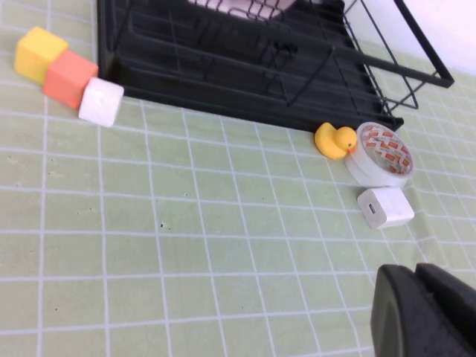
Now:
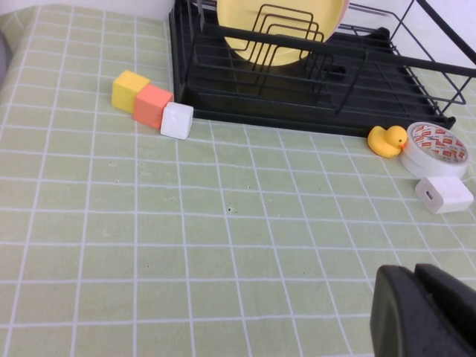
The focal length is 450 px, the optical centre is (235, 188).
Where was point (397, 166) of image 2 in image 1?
[342, 169]
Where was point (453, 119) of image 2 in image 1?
[401, 120]
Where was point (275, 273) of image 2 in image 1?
[211, 309]
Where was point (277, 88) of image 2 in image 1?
[223, 67]
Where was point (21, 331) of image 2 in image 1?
out of view
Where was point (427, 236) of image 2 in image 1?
[366, 256]
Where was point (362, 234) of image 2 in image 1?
[304, 255]
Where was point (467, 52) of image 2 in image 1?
[428, 52]
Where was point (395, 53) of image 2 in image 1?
[349, 32]
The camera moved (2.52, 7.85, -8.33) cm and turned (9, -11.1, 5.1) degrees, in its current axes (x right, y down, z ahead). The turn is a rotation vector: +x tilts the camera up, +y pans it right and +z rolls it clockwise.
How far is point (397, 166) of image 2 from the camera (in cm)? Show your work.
Match in image 1: (342, 169)
Lens distortion: small
Without the rotation = (342, 169) rotated by (-9, 11.1, -5.1) degrees = (442, 227)
Parallax in y = 227 - 166 = 61 px
Pixels from centre = 227 - 188 = 39 px
Depth = (focal length * move down - pixels from centre * move ahead) / parallax = (450 * 7.85 - 39 * (-8.33)) / 61 = (3532.5 - (-324.87)) / 61 = 3857.37 / 61 = 63.2 cm
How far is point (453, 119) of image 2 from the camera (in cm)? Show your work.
Match in image 1: (401, 120)
Lens distortion: small
Without the rotation = (401, 120) rotated by (-9, 11.1, -5.1) degrees = (501, 169)
Parallax in y = 169 - 119 = 50 px
Pixels from centre = 169 - 188 = -19 px
Depth = (focal length * move down - pixels from centre * move ahead) / parallax = (450 * 7.85 - (-19) * (-8.33)) / 50 = (3532.5 - 158.27) / 50 = 3374.23 / 50 = 67.5 cm
